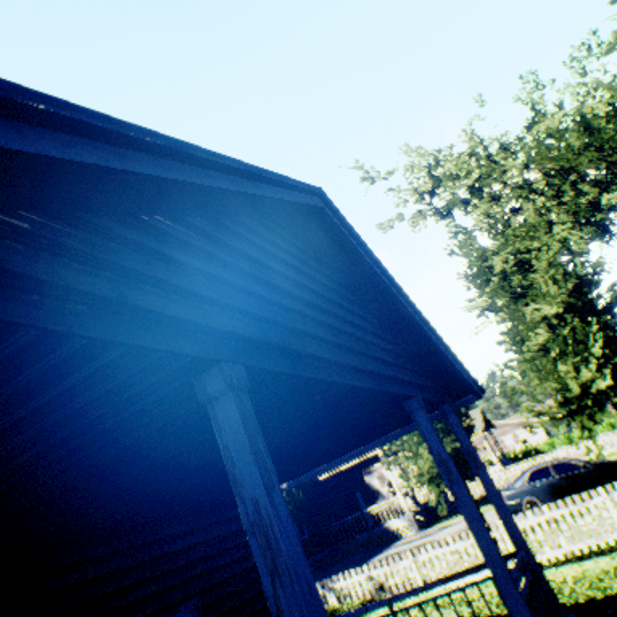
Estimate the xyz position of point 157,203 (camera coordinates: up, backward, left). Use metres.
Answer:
(0.66, -3.09, 0.95)

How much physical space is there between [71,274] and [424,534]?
90.8 feet

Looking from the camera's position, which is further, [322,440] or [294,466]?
[294,466]

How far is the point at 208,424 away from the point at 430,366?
18.8 ft

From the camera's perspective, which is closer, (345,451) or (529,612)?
(529,612)

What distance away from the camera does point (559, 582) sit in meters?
13.8

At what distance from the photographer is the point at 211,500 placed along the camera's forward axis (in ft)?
29.4

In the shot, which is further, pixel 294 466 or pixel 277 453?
pixel 294 466

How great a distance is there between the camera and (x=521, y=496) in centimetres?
2160

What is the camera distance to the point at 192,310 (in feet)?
10.3

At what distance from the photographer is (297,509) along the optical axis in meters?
19.8

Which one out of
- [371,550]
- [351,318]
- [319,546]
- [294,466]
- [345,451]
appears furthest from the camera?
[319,546]

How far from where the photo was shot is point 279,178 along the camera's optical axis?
429cm

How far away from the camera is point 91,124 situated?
1.84 metres

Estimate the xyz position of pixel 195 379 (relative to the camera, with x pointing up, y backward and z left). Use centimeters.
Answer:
(-42, -316, 70)

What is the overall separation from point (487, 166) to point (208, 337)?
9178mm

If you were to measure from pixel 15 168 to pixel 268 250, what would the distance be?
11.6 ft

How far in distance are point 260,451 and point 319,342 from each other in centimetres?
209

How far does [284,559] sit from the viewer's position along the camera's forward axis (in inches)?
109

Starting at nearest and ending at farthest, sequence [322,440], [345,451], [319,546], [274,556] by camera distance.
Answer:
[274,556], [322,440], [345,451], [319,546]

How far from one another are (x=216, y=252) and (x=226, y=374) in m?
1.19

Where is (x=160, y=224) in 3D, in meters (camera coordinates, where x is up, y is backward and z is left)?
(0.56, -3.30, 0.99)

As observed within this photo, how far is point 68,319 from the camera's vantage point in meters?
2.13
